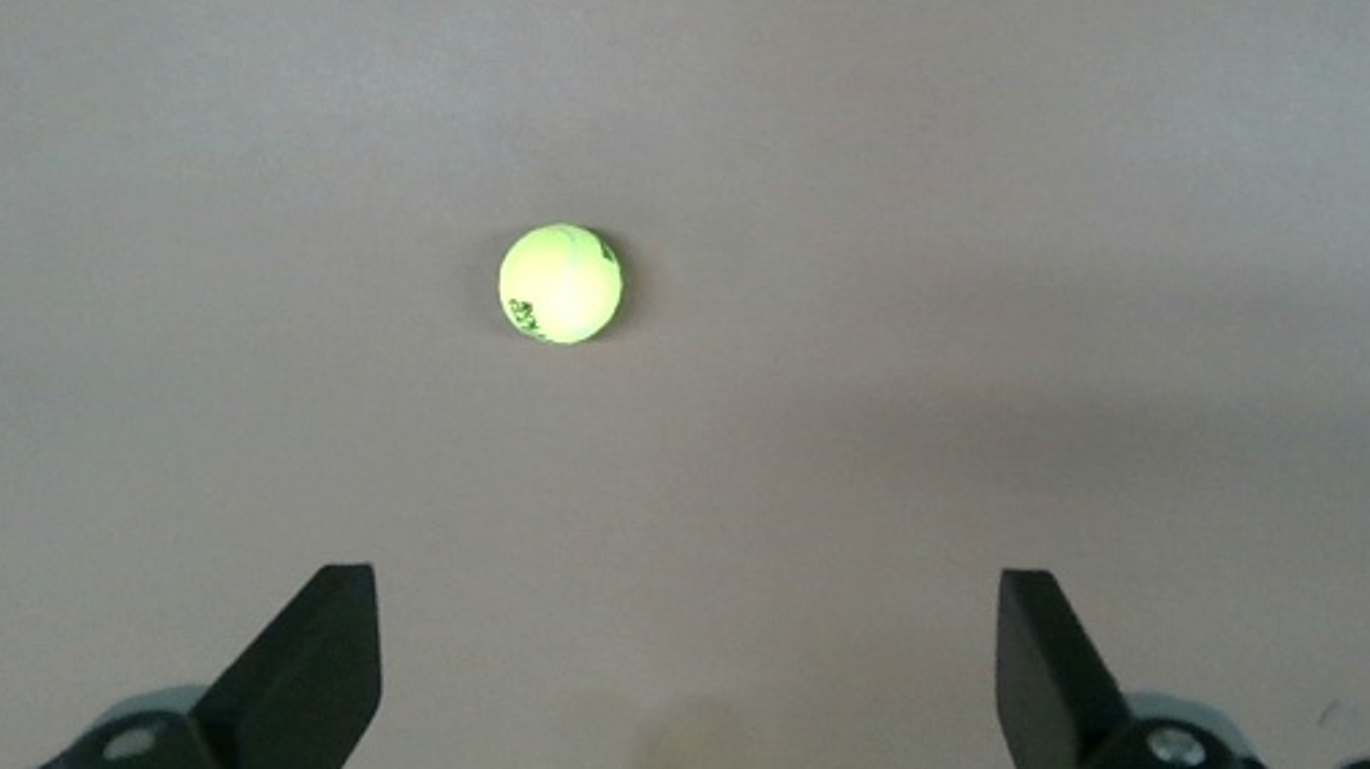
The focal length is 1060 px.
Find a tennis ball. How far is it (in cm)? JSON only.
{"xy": [561, 281], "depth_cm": 57.7}
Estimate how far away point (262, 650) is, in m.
0.126
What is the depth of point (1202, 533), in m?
0.647
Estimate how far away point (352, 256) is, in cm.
63.3
